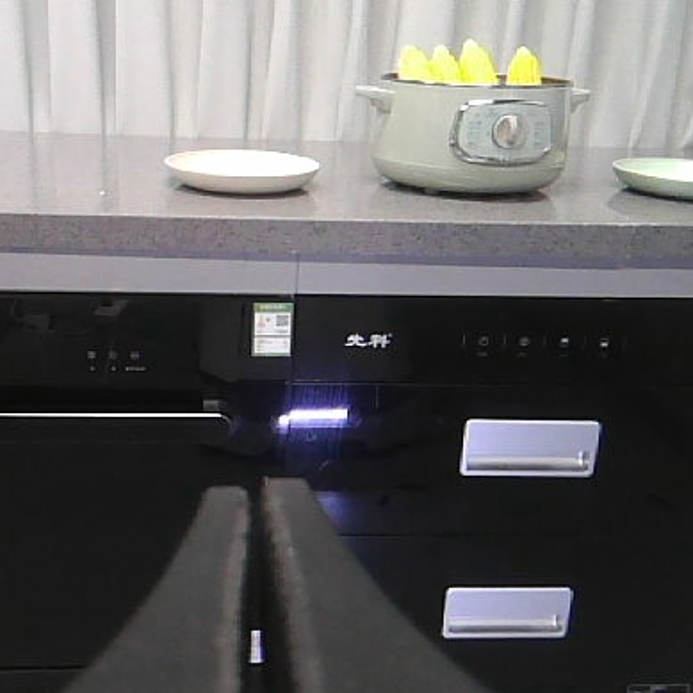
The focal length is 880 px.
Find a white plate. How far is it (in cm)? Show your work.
Location: (202, 175)
Endpoints: (171, 171), (316, 171)
Span in the image = 316 - 171 = 145 px
True span: about 17.2 cm
Depth = focal length * true span / span in the image = 880 * 17.2 / 145 = 104.4 cm
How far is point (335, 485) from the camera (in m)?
1.07
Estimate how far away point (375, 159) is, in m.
1.13
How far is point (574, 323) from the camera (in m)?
1.01
